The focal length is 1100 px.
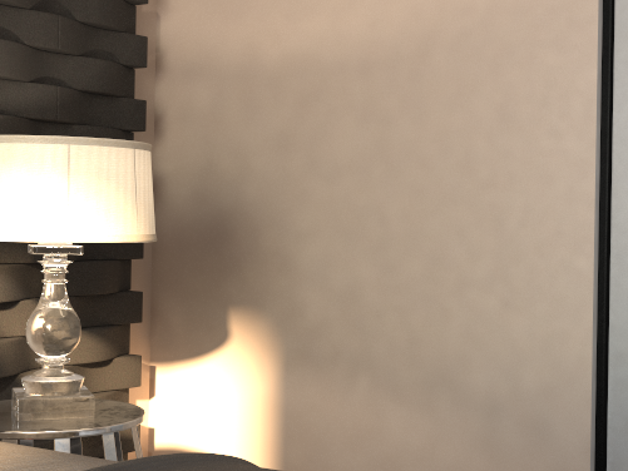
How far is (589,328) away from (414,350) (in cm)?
52

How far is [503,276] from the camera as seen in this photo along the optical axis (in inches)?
120

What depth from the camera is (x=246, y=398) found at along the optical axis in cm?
347

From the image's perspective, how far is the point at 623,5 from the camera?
2.92 meters

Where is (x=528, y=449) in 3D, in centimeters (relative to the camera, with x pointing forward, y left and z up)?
(301, -59, -58)

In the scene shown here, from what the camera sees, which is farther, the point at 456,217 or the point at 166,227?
the point at 166,227

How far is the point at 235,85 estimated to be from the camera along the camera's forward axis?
11.4ft

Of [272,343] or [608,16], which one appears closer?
[608,16]

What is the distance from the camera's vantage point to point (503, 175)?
304cm

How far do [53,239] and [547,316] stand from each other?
53.3 inches

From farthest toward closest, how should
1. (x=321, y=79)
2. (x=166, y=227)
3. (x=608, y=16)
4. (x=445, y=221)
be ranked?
(x=166, y=227), (x=321, y=79), (x=445, y=221), (x=608, y=16)

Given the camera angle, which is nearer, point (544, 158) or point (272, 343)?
point (544, 158)

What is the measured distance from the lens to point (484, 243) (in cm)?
307

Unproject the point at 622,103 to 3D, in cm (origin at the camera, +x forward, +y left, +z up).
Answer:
(292, -83, 35)

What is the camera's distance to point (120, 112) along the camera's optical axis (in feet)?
11.1

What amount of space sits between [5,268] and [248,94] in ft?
3.13

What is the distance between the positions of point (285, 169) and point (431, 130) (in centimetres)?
50

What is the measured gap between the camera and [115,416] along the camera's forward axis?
256 centimetres

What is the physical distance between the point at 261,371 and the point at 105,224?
116 centimetres

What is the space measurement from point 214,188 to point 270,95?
35 centimetres

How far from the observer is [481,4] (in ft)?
10.0

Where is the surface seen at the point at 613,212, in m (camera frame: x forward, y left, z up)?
(2.94, -0.80, 0.06)

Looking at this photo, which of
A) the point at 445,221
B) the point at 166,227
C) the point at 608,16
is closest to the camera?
the point at 608,16
